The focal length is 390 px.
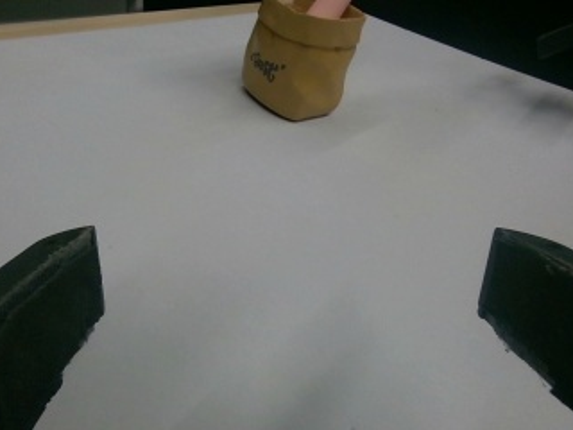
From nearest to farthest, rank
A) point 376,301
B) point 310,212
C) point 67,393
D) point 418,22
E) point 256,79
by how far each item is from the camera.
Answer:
point 67,393
point 376,301
point 310,212
point 256,79
point 418,22

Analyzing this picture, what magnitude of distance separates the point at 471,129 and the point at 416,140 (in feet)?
0.259

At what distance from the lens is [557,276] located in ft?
0.239

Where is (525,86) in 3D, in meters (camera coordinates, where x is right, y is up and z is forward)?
(0.298, 0.161, 0.509)

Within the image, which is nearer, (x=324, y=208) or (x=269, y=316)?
(x=269, y=316)

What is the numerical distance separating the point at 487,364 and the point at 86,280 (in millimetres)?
173

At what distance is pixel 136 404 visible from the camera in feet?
0.423

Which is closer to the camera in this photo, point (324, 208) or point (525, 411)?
point (525, 411)

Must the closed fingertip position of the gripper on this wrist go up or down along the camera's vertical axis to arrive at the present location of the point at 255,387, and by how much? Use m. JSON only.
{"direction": "down", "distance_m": 0.057}

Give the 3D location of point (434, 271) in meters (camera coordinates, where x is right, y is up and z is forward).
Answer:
(0.079, -0.030, 0.216)

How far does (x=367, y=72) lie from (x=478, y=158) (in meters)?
0.161

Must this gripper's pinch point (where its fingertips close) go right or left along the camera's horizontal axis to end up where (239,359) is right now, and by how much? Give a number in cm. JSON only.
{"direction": "left", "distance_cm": 1.9}

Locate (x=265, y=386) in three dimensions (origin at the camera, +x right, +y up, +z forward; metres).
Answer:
(-0.008, -0.064, 0.146)

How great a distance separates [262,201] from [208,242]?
0.153 feet

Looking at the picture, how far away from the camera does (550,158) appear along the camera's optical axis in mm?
363

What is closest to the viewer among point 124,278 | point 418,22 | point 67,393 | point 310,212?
point 67,393

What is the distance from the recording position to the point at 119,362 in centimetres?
13.8

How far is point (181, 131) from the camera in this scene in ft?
0.855

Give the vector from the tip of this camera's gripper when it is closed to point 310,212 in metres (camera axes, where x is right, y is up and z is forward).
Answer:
(0.013, 0.009, 0.115)

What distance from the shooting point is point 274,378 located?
14.8 centimetres

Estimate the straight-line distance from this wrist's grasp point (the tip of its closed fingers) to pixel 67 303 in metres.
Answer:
0.061

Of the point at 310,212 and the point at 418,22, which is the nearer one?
the point at 310,212

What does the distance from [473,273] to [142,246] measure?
0.177 meters

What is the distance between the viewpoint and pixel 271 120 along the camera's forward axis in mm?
300

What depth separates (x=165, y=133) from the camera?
254mm

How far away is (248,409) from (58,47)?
32.8cm

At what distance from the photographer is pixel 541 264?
7.6 cm
